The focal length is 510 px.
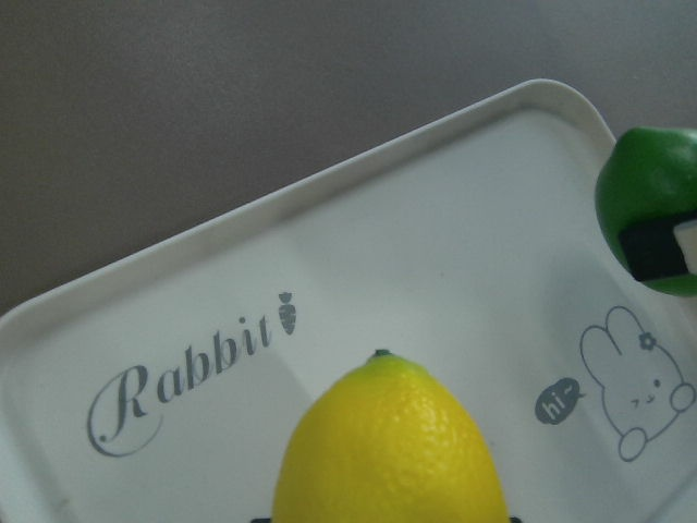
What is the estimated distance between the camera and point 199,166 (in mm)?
213

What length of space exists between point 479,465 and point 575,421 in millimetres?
116

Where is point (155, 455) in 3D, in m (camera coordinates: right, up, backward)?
(-0.069, -0.069, -0.181)

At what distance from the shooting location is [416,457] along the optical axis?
0.13m

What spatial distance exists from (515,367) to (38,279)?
0.657 feet

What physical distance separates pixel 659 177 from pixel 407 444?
13.9 centimetres

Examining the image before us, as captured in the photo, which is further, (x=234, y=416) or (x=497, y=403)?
(x=497, y=403)

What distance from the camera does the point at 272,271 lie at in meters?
0.21

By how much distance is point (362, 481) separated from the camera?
4.93 inches

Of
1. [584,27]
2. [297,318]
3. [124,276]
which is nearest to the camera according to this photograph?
[124,276]

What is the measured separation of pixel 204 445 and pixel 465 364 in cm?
11.4

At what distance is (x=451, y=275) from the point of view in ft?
0.77

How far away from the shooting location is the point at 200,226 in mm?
197

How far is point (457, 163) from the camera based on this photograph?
0.818ft

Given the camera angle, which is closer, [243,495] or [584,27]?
[243,495]

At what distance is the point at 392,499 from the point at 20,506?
0.12 metres

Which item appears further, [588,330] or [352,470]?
[588,330]

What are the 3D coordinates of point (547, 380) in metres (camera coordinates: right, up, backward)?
(0.092, -0.054, -0.235)

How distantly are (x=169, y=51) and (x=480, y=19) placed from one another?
0.547 feet

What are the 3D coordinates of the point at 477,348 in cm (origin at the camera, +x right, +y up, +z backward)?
(5.8, -3.8, -22.9)

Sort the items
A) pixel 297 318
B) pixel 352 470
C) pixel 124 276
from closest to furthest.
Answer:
pixel 352 470
pixel 124 276
pixel 297 318

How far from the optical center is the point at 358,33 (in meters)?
0.25

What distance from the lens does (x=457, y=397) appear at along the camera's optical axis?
220 millimetres
